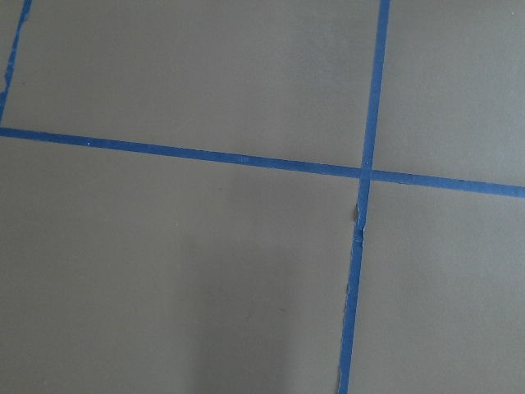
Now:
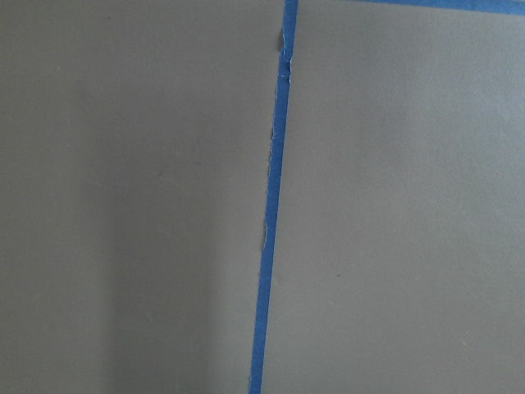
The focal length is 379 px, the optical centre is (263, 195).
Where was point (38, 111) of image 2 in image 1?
[155, 257]
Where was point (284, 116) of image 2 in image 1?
[358, 274]
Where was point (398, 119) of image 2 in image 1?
[457, 283]
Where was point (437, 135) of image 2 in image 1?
[494, 298]
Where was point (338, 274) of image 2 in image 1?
out of view
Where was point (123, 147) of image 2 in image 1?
[220, 291]
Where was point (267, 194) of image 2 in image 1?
[342, 342]
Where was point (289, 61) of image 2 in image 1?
[362, 229]
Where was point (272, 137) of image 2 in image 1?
[347, 291]
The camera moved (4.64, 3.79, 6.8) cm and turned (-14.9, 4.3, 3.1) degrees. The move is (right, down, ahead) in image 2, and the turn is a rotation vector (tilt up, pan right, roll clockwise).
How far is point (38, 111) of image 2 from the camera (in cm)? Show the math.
Match in image 1: (155, 257)
Lens distortion: small
Without the rotation = (155, 257) rotated by (14.9, -4.3, -3.1) degrees = (126, 165)
Parallax in x = 126 - 38 = 88 px
Pixels from centre = 126 - 263 = -137 px
Depth = (focal length × move right - pixels from centre × move ahead) / parallax = (379 × 4.64 - (-137) × 6.8) / 88 = (1758.56 - (-931.6)) / 88 = 2690.16 / 88 = 30.6 cm
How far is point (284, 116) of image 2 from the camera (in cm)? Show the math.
Match in image 1: (358, 274)
Lens distortion: small
Without the rotation = (358, 274) rotated by (14.9, -4.3, -3.1) degrees = (328, 170)
Parallax in y = 170 - 116 = 54 px
Pixels from centre = 170 - 195 = -25 px
Depth = (focal length × move down - pixels from centre × move ahead) / parallax = (379 × 3.79 - (-25) × 6.8) / 54 = (1436.41 - (-170)) / 54 = 1606.41 / 54 = 29.7 cm
